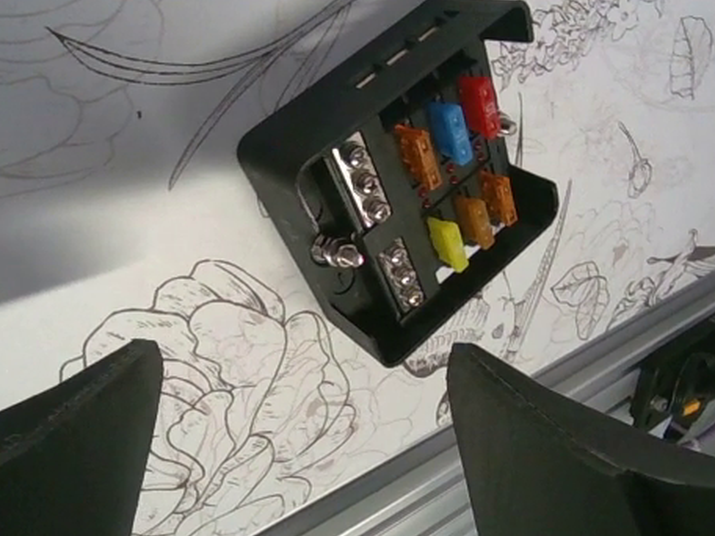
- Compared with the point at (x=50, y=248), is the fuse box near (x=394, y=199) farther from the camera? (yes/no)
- Yes.
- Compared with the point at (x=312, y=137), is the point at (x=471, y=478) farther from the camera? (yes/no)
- No.
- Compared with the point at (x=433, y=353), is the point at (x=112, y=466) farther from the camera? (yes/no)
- No.
